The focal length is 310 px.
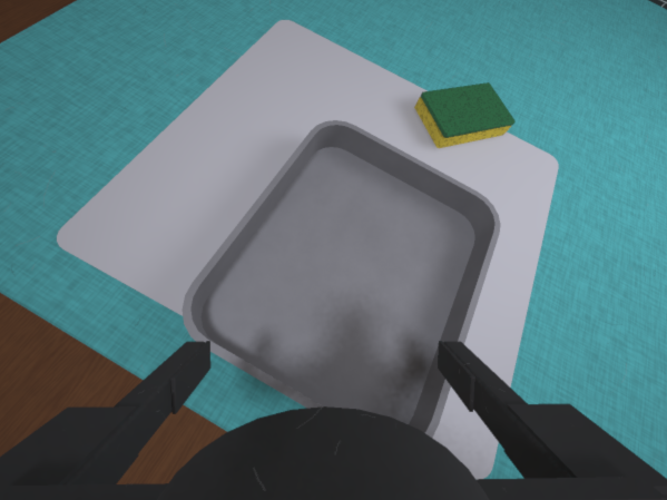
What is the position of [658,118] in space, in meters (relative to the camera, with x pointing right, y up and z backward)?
(0.519, 0.210, -0.492)

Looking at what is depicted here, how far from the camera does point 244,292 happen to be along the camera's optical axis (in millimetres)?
282

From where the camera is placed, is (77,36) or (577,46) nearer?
(77,36)

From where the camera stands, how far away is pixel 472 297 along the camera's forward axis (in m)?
0.28

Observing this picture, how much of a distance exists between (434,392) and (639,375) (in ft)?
0.80

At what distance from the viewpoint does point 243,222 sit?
26.9cm

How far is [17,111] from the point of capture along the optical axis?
1.035 ft

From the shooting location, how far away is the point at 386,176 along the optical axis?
35.6 cm

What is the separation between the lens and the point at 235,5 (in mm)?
428

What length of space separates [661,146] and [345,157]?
0.50m

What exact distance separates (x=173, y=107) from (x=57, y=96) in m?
0.11

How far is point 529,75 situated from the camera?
47.9 centimetres

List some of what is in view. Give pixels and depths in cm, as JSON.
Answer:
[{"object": "tray", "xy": [349, 277], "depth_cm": 30.3}, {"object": "sponge", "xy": [463, 114], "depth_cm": 38.3}]

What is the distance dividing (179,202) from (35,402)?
1.08m

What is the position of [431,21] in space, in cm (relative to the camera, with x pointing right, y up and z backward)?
(15.5, 36.1, -48.9)

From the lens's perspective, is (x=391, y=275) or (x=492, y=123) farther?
(x=492, y=123)

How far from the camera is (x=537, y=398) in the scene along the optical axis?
11.55 inches

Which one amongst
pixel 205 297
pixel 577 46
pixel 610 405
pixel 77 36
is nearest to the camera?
pixel 205 297
